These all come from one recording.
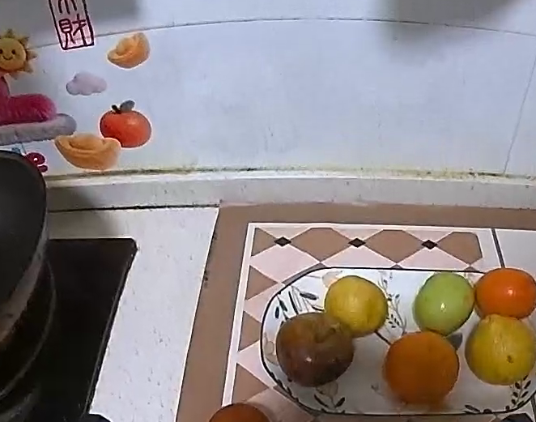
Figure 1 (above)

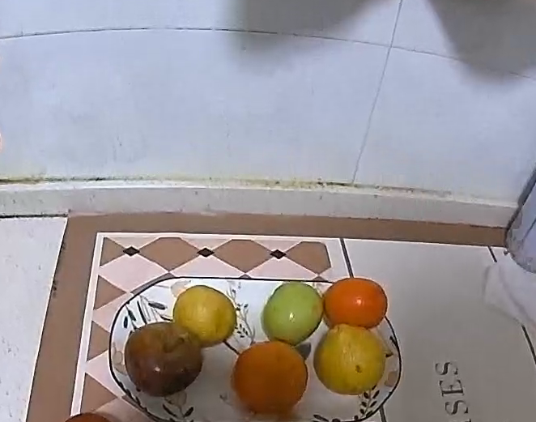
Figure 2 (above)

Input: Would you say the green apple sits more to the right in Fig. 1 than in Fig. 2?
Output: yes
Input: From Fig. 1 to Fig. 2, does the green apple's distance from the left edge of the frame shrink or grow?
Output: shrink
